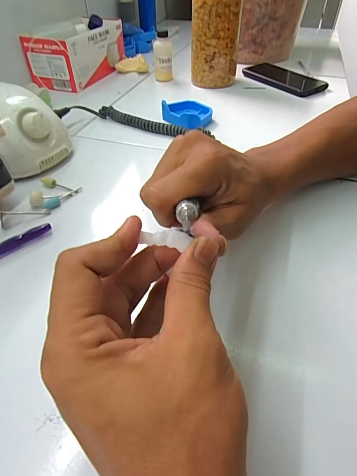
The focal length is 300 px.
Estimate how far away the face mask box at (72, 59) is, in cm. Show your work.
Edge pixels: (23, 54), (125, 54)
Physical size ≈ 21.0 cm
Apparent size = 125 − 23 = 102 px
Distance from the camera = focal length × physical size ÷ apparent size = 300 × 21.0 ÷ 102 = 61.8 cm
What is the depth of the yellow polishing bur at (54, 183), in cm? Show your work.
Edge pixels: (40, 179), (72, 190)
Physical size ≈ 4.0 cm
Apparent size = √((72 − 40)² + (190 − 179)²) = 34 px
Distance from the camera = focal length × physical size ÷ apparent size = 300 × 4.0 ÷ 34 = 35.3 cm
